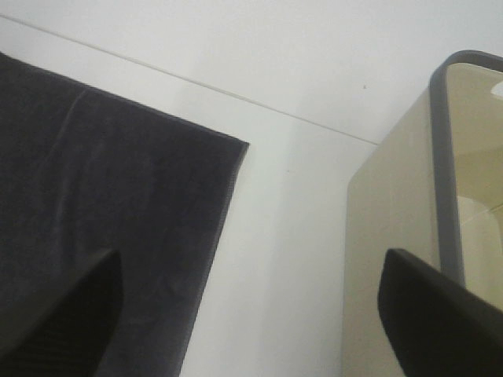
**Question:** How much approach distance remains between the fingertips and the towel near (95, 221)?
**Answer:** 26.4 cm.

**Question:** Right or left: which way to slide the gripper toward the towel near (95, 221)?
**Answer:** Left.

